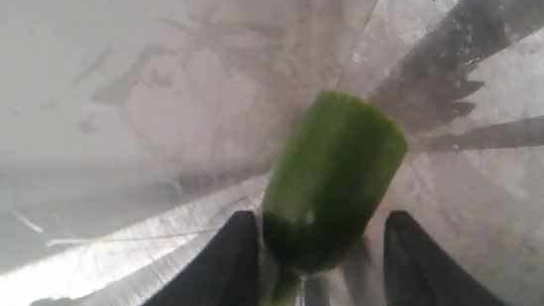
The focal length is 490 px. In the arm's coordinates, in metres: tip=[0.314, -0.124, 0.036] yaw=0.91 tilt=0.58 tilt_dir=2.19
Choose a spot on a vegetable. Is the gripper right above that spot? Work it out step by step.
Vegetable: at (332, 179)
Going straight down, the gripper lands at: (321, 246)
Gap right in the picture ≈ 0.001 m
Gap up in the picture ≈ 0.016 m
Picture right, in the arm's axes = (cos(yaw), sin(yaw)) = (cos(0.91), sin(0.91)) = (0.614, 0.790)
Picture up, in the arm's axes = (-sin(yaw), cos(yaw)) = (-0.790, 0.614)
Move = gap right × picture right + gap up × picture up = 0.001 × (0.614, 0.790) + 0.016 × (-0.790, 0.614) = (-0.012, 0.011) m
Goal = tip + move = (0.314, -0.124) + (-0.012, 0.011) = (0.302, -0.113) m
Distance to move = √((-0.012)² + 0.011²) = 0.016 m
Lined up (within 0.02 m)? 0.016 < 0.02, so yes
